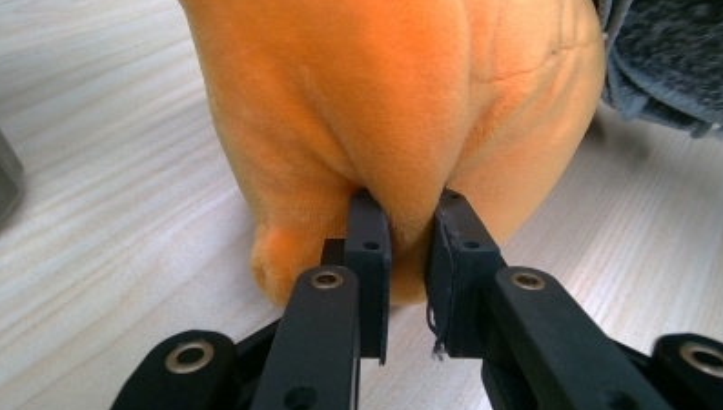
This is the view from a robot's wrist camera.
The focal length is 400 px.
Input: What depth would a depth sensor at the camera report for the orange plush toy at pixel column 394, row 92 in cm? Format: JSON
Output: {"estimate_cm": 8.8}
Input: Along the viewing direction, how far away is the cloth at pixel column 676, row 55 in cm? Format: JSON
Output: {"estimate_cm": 14.9}
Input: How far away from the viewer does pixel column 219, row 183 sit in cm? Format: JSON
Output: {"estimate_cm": 15.9}
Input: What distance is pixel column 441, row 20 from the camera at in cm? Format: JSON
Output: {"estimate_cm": 8.4}
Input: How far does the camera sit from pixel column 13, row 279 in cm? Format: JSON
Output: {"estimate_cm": 12.6}
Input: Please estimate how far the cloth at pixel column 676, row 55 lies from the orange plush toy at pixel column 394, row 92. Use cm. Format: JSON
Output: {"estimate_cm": 13.4}
